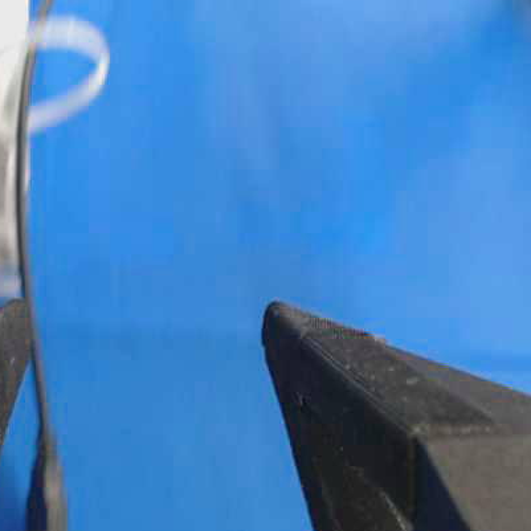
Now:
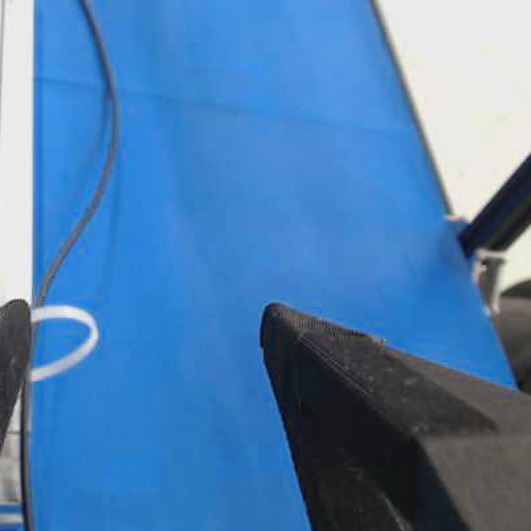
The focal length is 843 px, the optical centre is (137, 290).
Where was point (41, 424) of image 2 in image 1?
[40, 183]
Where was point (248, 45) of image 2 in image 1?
out of view
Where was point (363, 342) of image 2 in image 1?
on the gripper
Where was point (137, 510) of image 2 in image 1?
[148, 281]
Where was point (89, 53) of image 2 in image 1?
out of view
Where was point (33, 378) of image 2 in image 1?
[30, 128]
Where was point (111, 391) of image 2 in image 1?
[121, 148]
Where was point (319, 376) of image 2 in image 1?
on the gripper
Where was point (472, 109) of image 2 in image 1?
out of view
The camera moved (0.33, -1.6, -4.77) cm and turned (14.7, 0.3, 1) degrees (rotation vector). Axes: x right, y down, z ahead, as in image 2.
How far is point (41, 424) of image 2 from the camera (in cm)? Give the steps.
Same point in image 1: (40, 183)
Lens distortion: small
With the camera's turn undone = (40, 183) rotated by (-14.7, -0.3, -1) degrees = (35, 402)
Parallax in y = 402 - 424 = -22 px
Pixels from centre = 402 - 290 = 112 px
Depth = (focal length * move down - pixels from centre * move ahead) / parallax = (843 * (-1.6) - 112 * (-4.77)) / (-22) = (-1348.8 - (-534.24)) / (-22) = -814.56 / (-22) = 37.0 cm
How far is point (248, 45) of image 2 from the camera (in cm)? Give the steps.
Same point in image 1: out of view, so can't triangulate
Depth by eye ≈ 58.0 cm
